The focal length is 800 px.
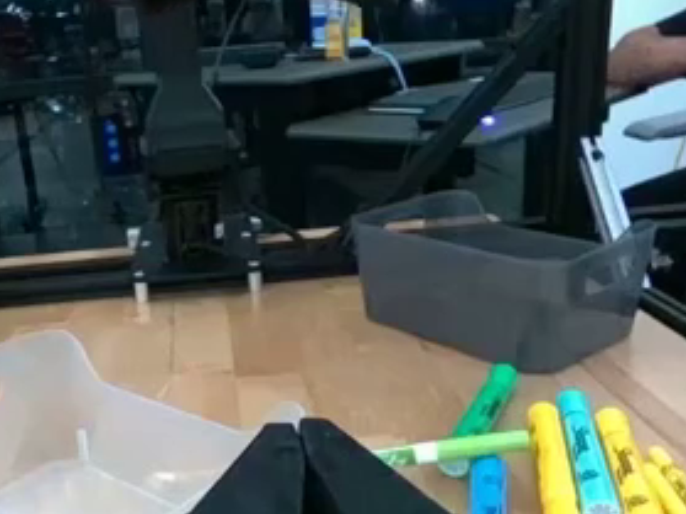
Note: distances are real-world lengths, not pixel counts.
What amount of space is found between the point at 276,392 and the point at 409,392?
90 millimetres

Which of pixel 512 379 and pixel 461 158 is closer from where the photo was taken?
pixel 512 379

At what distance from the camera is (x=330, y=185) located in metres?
1.235

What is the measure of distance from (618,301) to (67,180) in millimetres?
2895

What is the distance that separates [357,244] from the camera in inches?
25.56

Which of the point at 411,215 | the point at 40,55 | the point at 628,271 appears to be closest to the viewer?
the point at 628,271

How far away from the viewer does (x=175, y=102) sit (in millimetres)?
694

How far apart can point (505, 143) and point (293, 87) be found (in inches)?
20.69

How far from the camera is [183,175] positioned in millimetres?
720

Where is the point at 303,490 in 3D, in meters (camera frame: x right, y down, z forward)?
(-0.004, 0.025, 0.082)

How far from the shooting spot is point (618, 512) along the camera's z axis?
39.0 centimetres

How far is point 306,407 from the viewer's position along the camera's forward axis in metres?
0.522

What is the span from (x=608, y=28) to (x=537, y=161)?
0.130 meters

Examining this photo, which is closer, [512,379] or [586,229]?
[512,379]

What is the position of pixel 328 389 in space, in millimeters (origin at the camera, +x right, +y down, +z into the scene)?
(-11, 91, 546)

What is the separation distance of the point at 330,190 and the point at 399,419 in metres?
0.761

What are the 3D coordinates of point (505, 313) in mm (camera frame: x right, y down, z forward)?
(109, 40, 567)

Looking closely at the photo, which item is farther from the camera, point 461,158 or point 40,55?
point 40,55

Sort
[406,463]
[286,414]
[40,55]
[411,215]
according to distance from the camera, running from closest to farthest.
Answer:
[406,463] → [286,414] → [411,215] → [40,55]

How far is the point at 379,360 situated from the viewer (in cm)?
59.5

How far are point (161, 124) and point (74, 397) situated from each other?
32.3 centimetres

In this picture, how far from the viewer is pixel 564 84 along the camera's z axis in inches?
30.61

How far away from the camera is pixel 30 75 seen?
324.0cm
